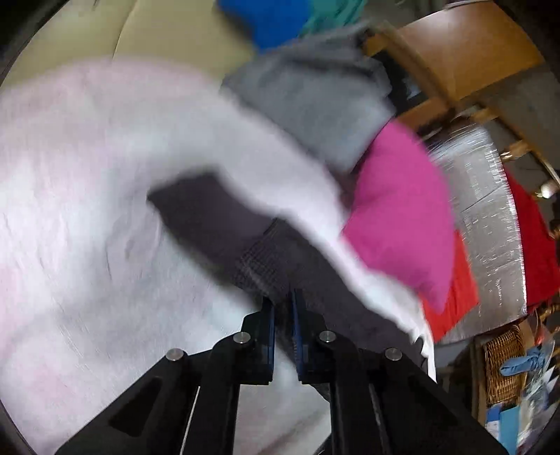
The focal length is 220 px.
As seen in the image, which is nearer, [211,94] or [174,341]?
[174,341]

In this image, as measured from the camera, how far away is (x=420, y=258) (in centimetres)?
36.9

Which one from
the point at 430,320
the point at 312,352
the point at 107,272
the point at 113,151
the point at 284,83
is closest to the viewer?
the point at 312,352

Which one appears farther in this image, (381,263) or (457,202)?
(457,202)

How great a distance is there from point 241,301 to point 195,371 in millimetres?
94

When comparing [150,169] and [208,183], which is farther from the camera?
[208,183]

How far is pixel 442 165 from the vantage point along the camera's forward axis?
29.80 inches

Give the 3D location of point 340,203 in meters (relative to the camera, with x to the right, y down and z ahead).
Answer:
(0.107, -0.064, 0.368)

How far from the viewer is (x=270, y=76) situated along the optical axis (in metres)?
0.29

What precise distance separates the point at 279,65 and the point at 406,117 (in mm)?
637

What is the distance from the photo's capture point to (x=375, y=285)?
0.34 metres

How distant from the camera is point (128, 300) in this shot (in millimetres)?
103

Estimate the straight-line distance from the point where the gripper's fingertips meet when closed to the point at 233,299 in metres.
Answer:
0.04

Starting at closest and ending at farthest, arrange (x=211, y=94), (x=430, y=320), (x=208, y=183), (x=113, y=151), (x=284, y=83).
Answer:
(x=113, y=151)
(x=208, y=183)
(x=211, y=94)
(x=284, y=83)
(x=430, y=320)

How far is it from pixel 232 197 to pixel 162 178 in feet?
0.23

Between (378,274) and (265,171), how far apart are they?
27.6 centimetres

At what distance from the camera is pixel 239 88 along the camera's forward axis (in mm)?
288

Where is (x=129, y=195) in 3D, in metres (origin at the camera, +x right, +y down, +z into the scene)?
(-0.111, -0.033, 0.128)

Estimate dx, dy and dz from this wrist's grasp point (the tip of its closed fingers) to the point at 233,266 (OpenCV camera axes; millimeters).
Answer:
(-36, -14, 34)

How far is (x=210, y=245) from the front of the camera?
0.527 feet

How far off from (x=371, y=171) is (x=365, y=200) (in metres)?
0.07

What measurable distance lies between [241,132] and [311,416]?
1.096 ft

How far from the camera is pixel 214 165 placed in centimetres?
20.0

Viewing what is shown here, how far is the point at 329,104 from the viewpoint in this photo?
1.176ft

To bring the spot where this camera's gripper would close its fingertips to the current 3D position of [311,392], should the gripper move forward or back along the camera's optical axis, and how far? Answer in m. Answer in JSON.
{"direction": "forward", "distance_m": 0.028}

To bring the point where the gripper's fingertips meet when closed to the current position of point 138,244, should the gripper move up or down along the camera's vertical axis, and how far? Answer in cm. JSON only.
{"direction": "up", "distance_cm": 3.2}

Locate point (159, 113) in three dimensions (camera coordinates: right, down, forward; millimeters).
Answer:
(-127, -133, 173)
